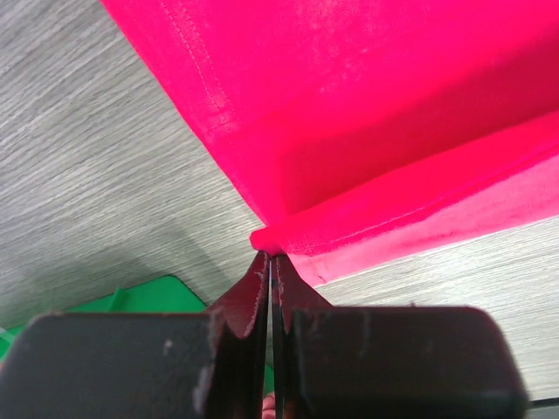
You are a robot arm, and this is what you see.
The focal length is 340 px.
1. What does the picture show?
A dark gripper is at the edge of a bright pinkish-red cloth on a grey wood-grain surface, with something green at the lower left.
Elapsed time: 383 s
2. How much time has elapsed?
The elapsed time is 383 s.
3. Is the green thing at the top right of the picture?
No, the green thing is at the lower left.
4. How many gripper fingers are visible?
Two gripper fingers are visible.
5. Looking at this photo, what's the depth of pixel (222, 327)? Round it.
Approximately 4 cm.
